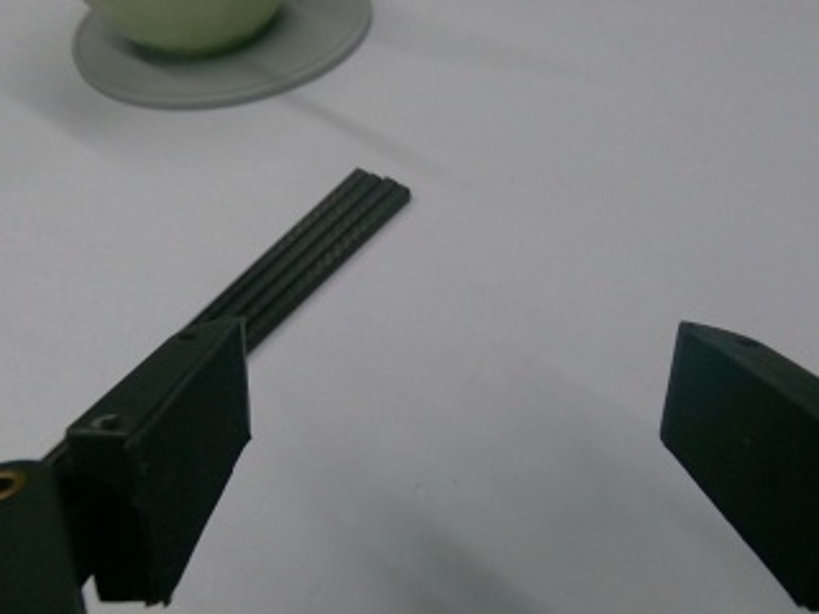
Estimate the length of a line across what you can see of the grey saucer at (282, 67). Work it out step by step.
Physical span ≈ 14.3 cm
Opposite edges: (75, 64), (354, 49)
Apparent span = √((354 - 75)² + (64 - 49)²) = 279 px
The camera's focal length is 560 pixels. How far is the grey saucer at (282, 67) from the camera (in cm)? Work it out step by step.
Distance = focal length · physical span / apparent span = 560 · 14.3 / 279 = 28.7 cm
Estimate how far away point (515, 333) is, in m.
0.182
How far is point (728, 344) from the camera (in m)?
0.084
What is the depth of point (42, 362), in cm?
18.2
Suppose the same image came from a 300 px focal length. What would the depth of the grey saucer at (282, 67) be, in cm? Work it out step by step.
Distance = focal length · physical span / apparent span = 300 · 14.3 / 279 = 15.4 cm
